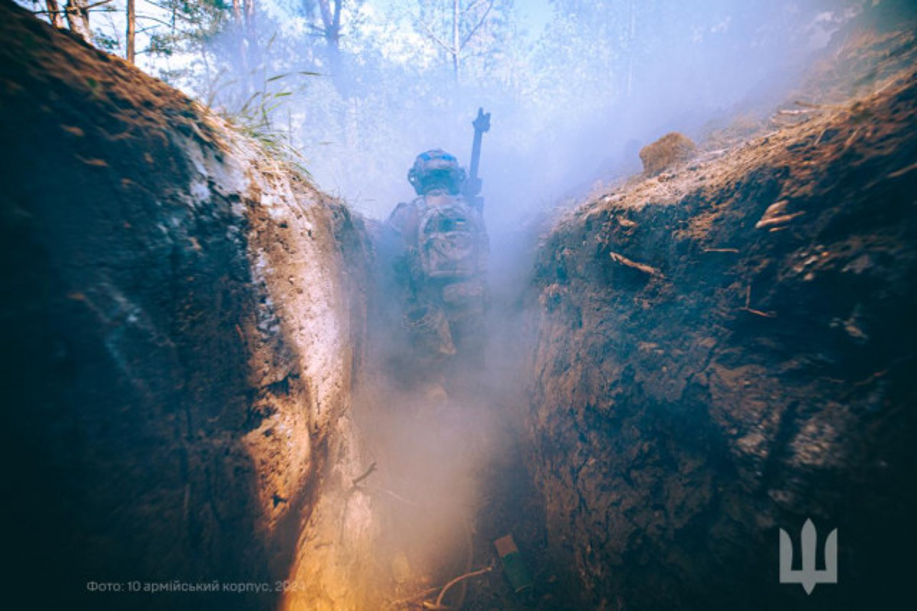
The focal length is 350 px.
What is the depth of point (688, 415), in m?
0.616
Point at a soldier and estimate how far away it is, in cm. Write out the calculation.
Pixel: (442, 264)
Edge pixels: (436, 149), (442, 373)
Size in the image = sqrt((442 - 436)**2 + (373 - 149)**2) = 224 px
Physical size ~ 100.1 cm
Distance = focal length * physical size / size in the image = 350 * 100.1 / 224 = 156.4 cm
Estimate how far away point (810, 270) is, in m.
0.525
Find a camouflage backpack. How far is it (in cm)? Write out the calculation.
Pixel: (449, 240)
Edge pixels: (446, 198), (450, 277)
Size in the image = sqrt((450 - 446)**2 + (277 - 198)**2) = 79 px
Physical size ~ 35.1 cm
Distance = focal length * physical size / size in the image = 350 * 35.1 / 79 = 155.5 cm
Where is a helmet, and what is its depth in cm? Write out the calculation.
Pixel: (436, 172)
Edge pixels: (407, 172), (464, 174)
Size in the image = sqrt((464 - 407)**2 + (174 - 172)**2) = 57 px
Physical size ~ 29.8 cm
Distance = focal length * physical size / size in the image = 350 * 29.8 / 57 = 183.0 cm
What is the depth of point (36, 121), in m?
0.446
